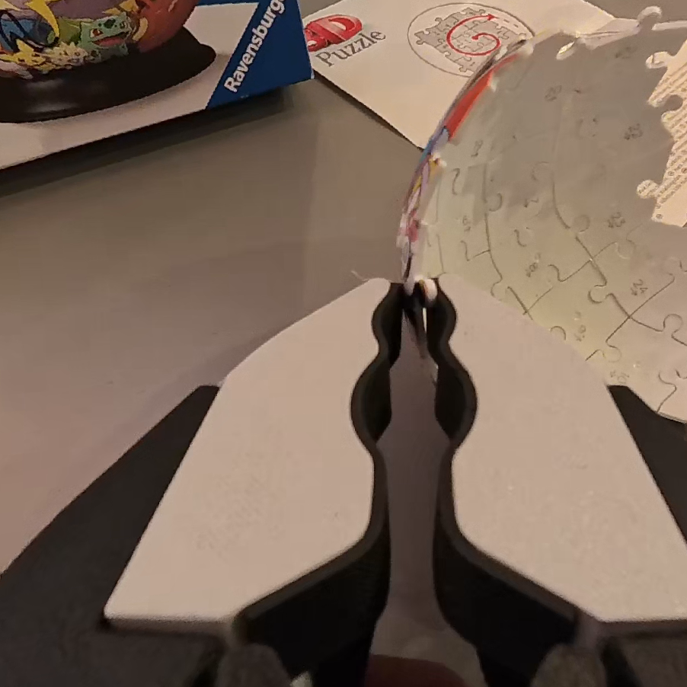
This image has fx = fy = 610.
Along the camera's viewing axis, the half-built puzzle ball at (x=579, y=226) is 18.9cm out.
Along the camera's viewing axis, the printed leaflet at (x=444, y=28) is 30.3cm out.
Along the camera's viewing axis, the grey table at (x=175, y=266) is 23.0cm out.
